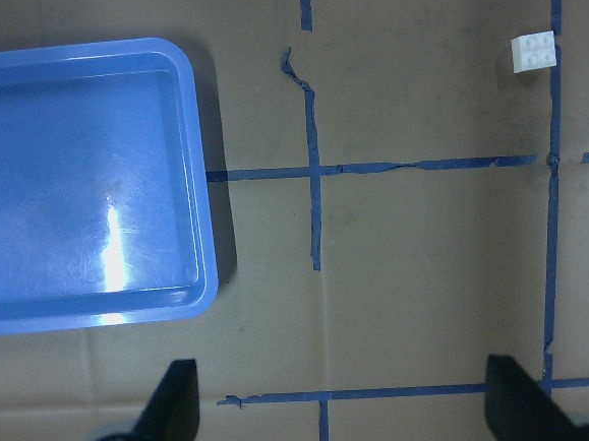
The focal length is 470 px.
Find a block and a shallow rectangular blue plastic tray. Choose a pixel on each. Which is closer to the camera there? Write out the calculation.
Block: pixel (533, 50), depth ≈ 43.4 cm
Shallow rectangular blue plastic tray: pixel (95, 237), depth ≈ 47.8 cm
Comparison: 43.4 < 47.8
Closer: block
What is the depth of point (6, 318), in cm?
46.5
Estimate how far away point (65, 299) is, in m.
0.486
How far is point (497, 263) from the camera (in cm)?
48.4
